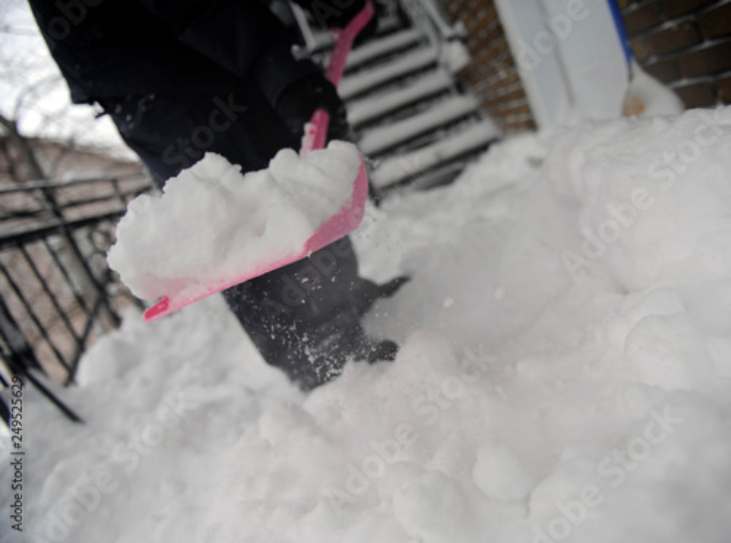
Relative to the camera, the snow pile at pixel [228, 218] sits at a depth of 0.763 m.
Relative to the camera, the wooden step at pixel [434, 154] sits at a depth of 2.429 m.
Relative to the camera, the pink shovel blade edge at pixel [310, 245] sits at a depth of 0.763 m.
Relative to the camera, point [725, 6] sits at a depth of 0.947 m.
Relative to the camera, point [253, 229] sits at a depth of 0.784 m.
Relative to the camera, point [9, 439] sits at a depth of 1.113 m.
